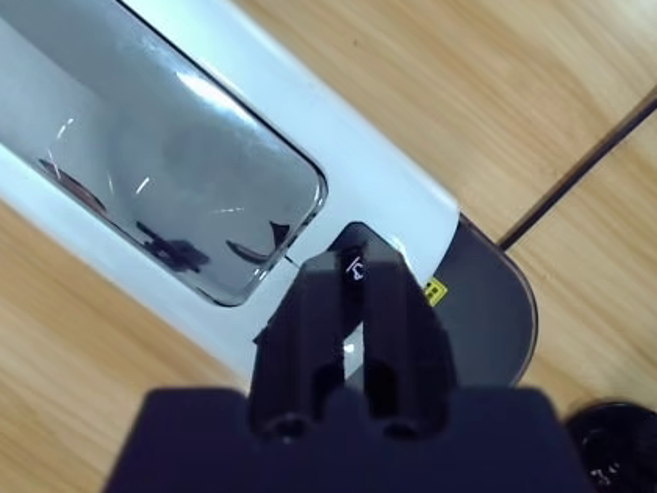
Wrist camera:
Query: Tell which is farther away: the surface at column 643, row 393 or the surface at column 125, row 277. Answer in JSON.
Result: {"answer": "surface at column 643, row 393"}
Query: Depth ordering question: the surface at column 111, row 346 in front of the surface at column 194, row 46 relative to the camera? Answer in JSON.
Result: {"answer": false}
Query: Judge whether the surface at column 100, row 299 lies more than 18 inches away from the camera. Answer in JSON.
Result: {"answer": false}
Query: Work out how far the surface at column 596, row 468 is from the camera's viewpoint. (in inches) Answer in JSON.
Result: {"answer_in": 14.1}
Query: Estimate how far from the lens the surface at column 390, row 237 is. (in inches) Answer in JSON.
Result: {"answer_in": 5.4}
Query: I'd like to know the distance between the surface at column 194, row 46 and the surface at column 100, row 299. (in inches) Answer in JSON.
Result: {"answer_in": 10.8}
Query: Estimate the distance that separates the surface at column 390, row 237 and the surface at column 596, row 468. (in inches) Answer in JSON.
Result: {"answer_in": 13.8}
